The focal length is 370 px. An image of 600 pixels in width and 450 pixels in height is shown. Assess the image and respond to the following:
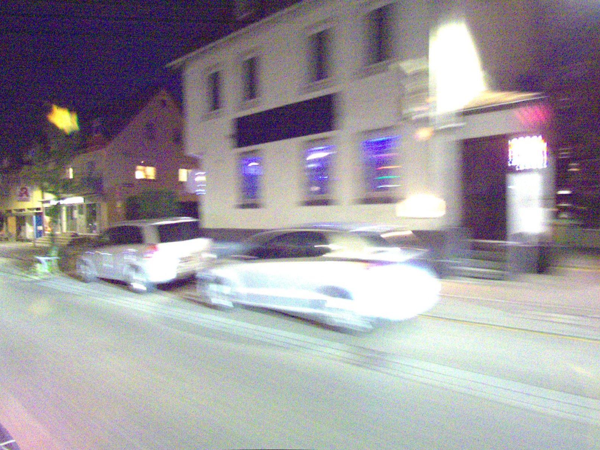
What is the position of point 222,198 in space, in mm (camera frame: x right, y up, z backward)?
(-2735, 901, -12956)

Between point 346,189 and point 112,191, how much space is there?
21267 millimetres

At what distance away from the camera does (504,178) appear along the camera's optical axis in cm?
1298

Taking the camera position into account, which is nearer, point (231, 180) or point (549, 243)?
point (549, 243)

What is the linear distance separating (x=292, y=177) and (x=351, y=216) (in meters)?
2.25

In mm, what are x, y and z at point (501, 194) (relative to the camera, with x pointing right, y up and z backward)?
(6708, 1008, -13033)

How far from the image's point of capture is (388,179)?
9.51m

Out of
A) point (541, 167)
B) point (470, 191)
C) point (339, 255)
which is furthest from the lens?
point (541, 167)

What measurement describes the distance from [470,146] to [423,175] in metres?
2.21

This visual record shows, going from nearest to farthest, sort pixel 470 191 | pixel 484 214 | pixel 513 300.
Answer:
pixel 513 300 < pixel 470 191 < pixel 484 214

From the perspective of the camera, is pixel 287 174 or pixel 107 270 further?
pixel 287 174

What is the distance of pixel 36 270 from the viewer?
12412mm

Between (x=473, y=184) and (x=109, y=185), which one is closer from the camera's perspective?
(x=473, y=184)

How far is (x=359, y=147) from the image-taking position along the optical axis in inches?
385

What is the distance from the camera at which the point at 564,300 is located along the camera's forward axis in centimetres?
641

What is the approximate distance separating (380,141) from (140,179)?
22.7m

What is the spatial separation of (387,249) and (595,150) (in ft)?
76.4

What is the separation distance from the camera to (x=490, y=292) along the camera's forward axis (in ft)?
23.6

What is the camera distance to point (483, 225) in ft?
35.9

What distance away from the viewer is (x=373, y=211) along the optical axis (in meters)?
9.58

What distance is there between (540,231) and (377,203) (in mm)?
6246

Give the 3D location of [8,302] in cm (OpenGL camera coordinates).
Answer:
(-613, -158, -746)

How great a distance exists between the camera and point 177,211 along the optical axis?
49.5 feet
